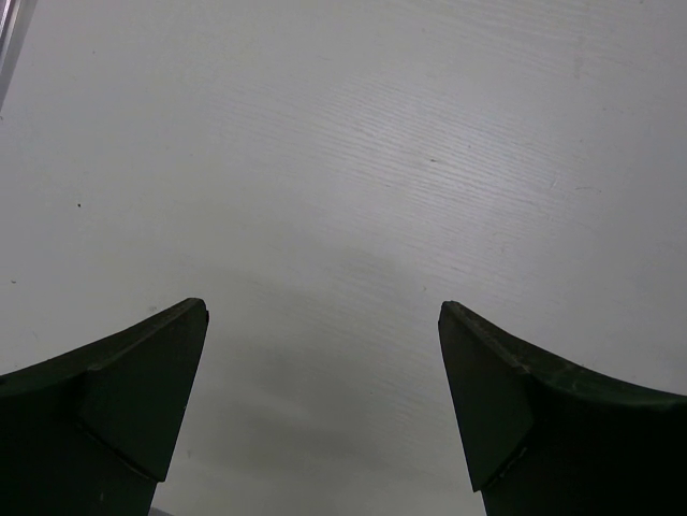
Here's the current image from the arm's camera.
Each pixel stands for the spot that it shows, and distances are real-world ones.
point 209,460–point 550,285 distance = 26.1cm
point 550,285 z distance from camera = 27.6cm
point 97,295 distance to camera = 29.8cm
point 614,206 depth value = 27.3cm
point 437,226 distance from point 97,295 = 24.3cm
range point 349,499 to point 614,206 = 26.4cm
